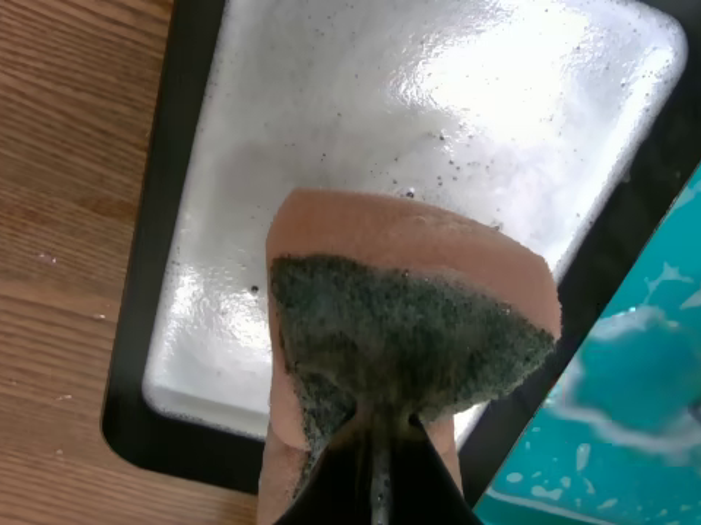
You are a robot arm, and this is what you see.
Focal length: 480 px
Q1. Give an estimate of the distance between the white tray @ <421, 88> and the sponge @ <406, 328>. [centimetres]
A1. 13.0 cm.

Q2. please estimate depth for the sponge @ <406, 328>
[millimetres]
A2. 92 mm.

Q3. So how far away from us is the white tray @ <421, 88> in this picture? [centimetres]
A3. 19.0 cm.

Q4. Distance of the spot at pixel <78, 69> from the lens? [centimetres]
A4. 20.0 cm.

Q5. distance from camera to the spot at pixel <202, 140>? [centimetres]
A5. 20.1 cm.

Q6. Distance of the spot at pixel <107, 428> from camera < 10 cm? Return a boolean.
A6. False

